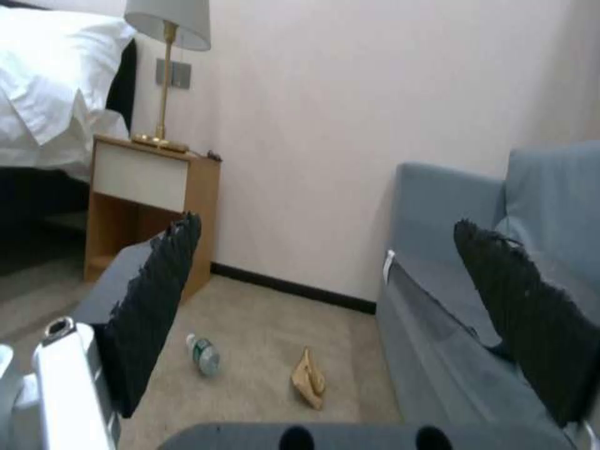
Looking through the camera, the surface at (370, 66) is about 4.7 feet away.
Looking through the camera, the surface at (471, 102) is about 4.6 feet away.
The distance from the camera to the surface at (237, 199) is 5.0 feet.
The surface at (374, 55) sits 4.7 feet from the camera.
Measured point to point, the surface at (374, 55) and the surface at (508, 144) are 2.3 feet apart.
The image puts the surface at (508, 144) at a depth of 4.6 feet.
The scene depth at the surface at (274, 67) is 4.8 feet.
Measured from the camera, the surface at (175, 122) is 5.0 feet away.
